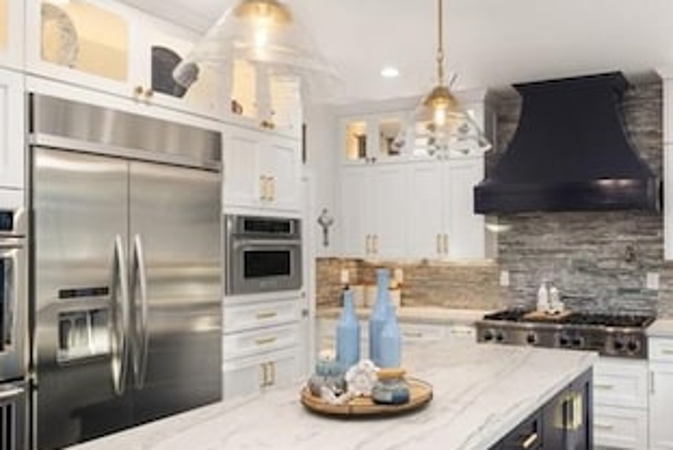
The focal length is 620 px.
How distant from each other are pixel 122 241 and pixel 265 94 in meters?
1.49

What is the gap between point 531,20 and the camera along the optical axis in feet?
10.8

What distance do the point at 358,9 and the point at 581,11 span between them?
117 centimetres

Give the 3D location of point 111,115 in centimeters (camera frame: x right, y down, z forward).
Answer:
(-101, -50, 316)

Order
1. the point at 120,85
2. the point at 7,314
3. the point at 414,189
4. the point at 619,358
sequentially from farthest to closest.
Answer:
the point at 414,189 → the point at 619,358 → the point at 120,85 → the point at 7,314

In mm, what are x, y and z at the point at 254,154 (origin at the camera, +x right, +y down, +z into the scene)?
(-463, -420, 3942)

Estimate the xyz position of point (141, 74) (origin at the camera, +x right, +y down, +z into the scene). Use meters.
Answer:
(-0.93, -0.74, 3.34)

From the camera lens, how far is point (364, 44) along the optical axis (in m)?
3.85

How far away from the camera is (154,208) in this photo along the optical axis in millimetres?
3294

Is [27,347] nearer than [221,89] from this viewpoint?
No

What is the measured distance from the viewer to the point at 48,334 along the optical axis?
2.85 metres

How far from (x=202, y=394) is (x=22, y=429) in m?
0.90

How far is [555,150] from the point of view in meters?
4.30

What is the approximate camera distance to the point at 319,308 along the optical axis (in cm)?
550

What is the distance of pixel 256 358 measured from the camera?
389 centimetres

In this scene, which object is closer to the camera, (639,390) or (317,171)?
(639,390)

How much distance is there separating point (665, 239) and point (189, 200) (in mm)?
3102

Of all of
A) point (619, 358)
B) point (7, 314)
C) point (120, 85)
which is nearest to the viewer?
point (7, 314)

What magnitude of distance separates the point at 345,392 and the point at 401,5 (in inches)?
82.3

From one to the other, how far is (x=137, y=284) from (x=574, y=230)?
314 centimetres

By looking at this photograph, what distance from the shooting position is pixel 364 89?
4964mm

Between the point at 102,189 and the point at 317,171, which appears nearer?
the point at 102,189

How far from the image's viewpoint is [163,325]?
330 cm
